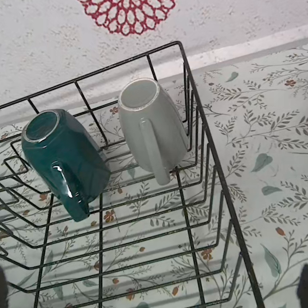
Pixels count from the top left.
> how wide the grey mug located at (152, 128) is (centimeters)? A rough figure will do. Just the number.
7
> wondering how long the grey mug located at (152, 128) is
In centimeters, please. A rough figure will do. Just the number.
12
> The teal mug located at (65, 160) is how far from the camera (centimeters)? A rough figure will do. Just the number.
38
